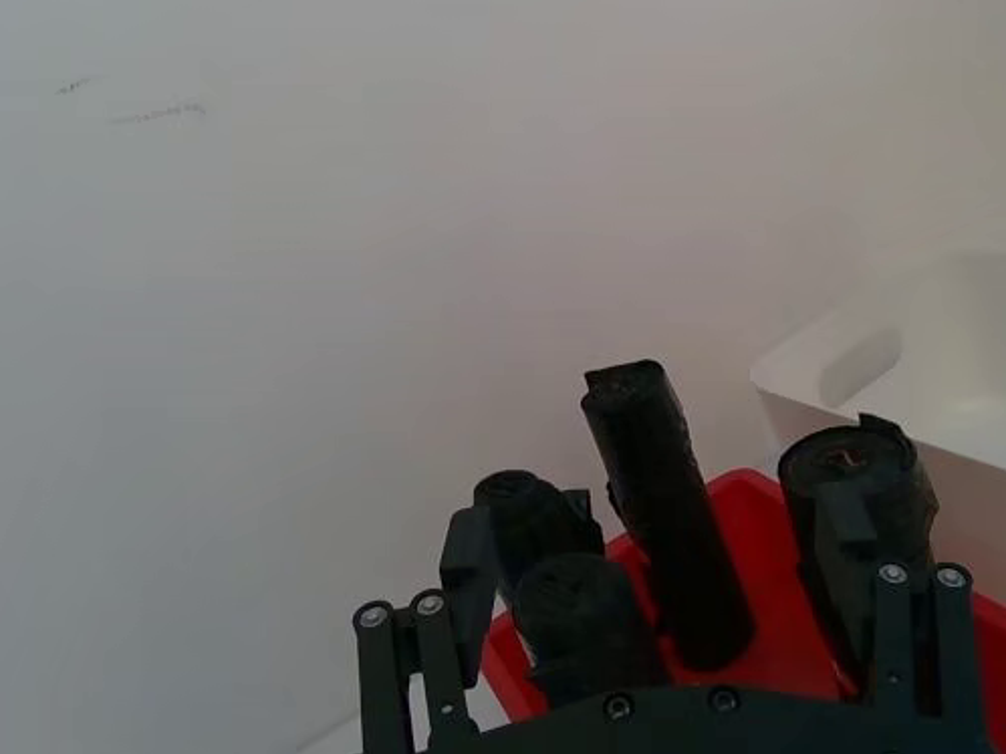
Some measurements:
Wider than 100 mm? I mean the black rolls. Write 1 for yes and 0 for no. 0
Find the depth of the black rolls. About 379 mm from the camera.
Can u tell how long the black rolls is Somewhere around 164 mm.
